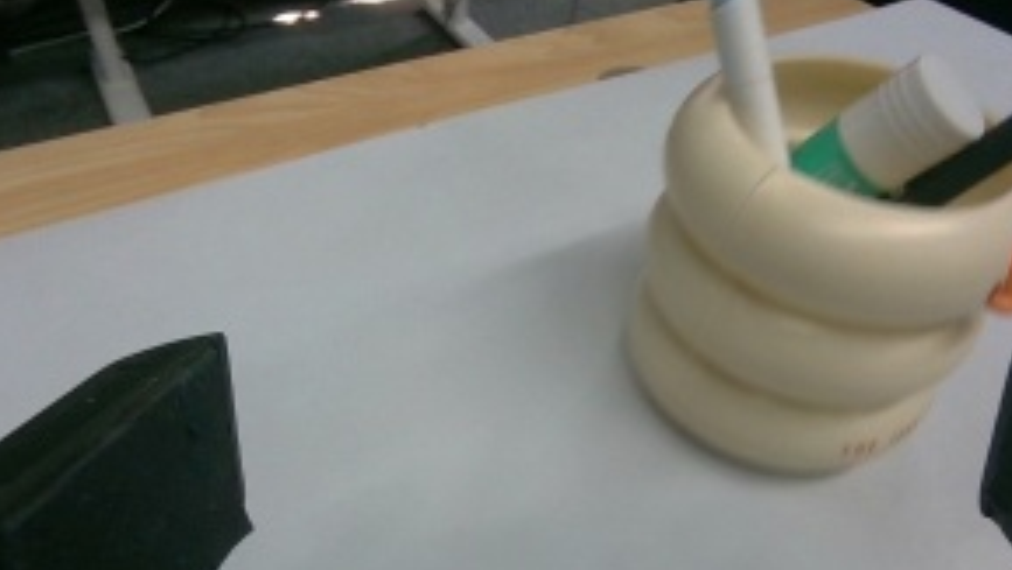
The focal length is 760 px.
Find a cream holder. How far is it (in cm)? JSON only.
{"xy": [803, 326], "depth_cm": 19.8}
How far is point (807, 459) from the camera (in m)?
0.229
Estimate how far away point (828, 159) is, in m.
0.207
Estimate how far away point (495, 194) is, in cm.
33.4
